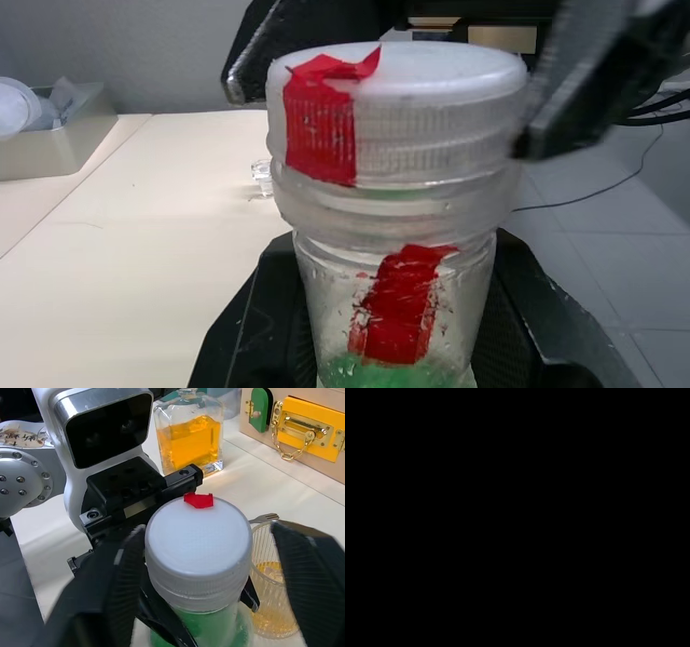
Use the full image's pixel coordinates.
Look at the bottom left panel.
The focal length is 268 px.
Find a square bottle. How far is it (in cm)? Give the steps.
Position in the image: (189, 434)
Opposite edges: (155, 427), (221, 429)
Size in pixels = √((221 - 155)² + (429 - 427)²) = 66 px
Actual size ≈ 9.8 cm
Distance from the camera = focal length × actual size / size in pixels = 268 × 9.8 / 66 = 39.8 cm
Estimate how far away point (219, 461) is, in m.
0.436
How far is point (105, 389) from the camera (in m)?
0.109
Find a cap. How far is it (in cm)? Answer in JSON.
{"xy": [198, 539], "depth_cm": 9.6}
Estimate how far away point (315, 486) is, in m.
0.403
